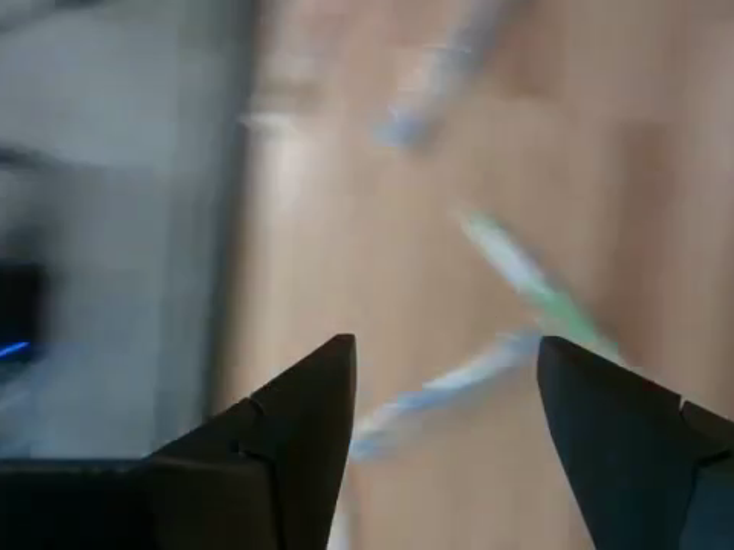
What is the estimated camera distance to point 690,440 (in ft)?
0.195

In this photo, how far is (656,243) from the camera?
26.1 centimetres

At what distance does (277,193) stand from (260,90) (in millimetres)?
90

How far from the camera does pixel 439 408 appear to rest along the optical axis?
13.20 inches

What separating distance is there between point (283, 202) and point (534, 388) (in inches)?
9.82

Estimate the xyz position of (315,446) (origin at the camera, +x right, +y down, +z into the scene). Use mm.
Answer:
(-8, 26, 76)

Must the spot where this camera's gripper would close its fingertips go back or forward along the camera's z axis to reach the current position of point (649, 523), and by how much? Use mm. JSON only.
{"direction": "back", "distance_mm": 44}

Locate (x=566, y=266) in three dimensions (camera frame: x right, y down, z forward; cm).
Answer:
(12.0, -0.5, 28.9)

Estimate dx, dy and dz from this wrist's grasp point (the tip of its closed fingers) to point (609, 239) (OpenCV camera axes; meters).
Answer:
(0.122, -0.041, 0.167)

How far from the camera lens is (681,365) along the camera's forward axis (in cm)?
25.3

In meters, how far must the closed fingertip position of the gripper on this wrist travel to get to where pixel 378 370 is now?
0.262

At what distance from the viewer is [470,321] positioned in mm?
324

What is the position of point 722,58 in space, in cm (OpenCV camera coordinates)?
(18.6, -11.3, 24.5)

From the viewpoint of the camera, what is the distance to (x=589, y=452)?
80 mm

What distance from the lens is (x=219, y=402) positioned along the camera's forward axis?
0.467m

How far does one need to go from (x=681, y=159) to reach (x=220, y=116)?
37.3 cm

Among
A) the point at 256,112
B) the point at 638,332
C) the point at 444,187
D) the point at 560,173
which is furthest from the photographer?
the point at 256,112

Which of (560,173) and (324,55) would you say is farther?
(324,55)

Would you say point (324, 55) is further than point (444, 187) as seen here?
Yes

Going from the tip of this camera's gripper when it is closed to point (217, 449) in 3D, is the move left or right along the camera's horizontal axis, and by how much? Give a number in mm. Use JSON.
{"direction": "left", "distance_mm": 36}

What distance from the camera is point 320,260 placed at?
39.9 centimetres

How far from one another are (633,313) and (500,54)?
182mm

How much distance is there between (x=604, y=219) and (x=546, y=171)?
4.6 centimetres

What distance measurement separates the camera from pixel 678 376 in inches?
9.98

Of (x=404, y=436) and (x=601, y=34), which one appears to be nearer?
(x=601, y=34)

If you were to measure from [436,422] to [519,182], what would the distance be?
16.9cm

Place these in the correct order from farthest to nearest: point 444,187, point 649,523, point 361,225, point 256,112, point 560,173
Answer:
point 256,112
point 361,225
point 444,187
point 560,173
point 649,523
